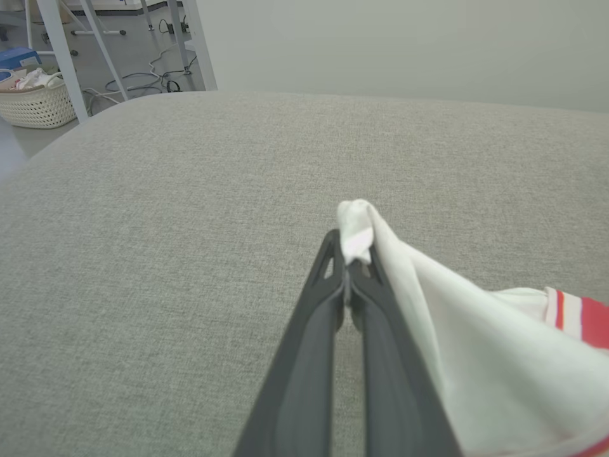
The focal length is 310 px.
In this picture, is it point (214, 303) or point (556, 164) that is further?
point (556, 164)

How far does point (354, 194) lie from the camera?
0.231 m

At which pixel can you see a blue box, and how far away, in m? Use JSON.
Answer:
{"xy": [13, 58], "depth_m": 1.296}

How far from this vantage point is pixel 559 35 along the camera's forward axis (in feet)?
1.472

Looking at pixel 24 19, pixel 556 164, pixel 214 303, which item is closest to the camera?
pixel 214 303

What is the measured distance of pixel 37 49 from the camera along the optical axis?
2.006m

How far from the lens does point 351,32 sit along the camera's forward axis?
54.3 centimetres

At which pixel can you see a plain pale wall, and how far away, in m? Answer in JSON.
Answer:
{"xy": [469, 44], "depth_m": 0.499}

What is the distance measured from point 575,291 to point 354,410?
0.466 feet

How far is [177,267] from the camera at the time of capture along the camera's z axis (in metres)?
0.202

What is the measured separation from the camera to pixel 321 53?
58.5 centimetres

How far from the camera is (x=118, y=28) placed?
232.1 cm

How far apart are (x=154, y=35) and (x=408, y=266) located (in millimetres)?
2708

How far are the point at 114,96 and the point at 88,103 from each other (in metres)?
0.106

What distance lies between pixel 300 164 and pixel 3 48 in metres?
2.955

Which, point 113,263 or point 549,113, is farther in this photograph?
point 549,113

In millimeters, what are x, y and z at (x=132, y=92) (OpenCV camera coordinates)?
(-783, -626, 1453)

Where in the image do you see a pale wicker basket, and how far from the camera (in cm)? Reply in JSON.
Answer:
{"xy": [32, 102], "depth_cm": 117.0}

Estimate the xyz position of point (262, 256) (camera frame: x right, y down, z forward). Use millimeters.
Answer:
(-26, 17, 200)

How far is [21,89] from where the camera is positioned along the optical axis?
113.9cm
